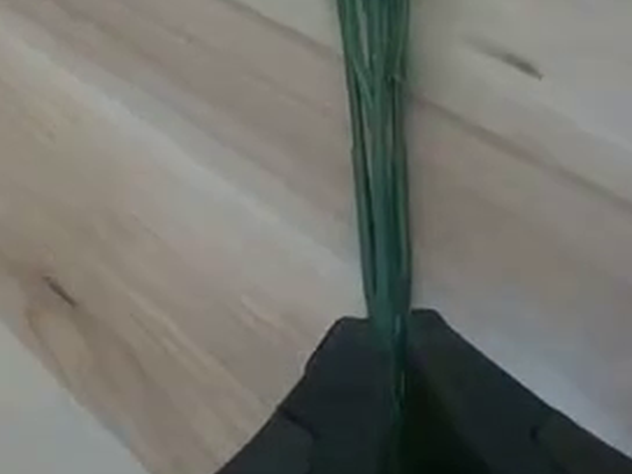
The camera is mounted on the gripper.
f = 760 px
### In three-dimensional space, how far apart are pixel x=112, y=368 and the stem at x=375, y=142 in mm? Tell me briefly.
Around 52 mm.

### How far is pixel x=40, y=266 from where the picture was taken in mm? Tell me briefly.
Estimated at 119 mm.

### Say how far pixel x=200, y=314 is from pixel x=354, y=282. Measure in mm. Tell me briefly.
It's about 23 mm.

